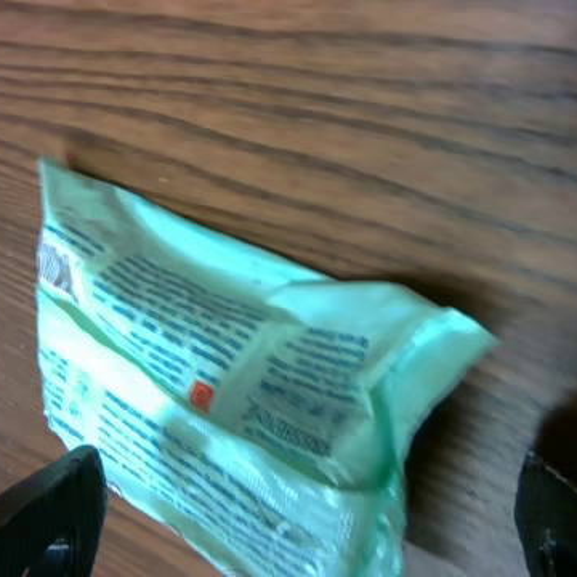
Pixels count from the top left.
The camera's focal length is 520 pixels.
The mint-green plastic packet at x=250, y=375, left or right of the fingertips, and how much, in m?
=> left 0.011
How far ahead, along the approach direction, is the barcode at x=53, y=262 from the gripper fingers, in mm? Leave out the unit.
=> 51
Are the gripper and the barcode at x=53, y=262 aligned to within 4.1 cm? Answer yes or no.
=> No.
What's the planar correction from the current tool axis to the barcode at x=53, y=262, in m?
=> left 0.065, then up 0.022
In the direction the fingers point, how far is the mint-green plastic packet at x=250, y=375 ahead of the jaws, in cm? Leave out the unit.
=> 1.4
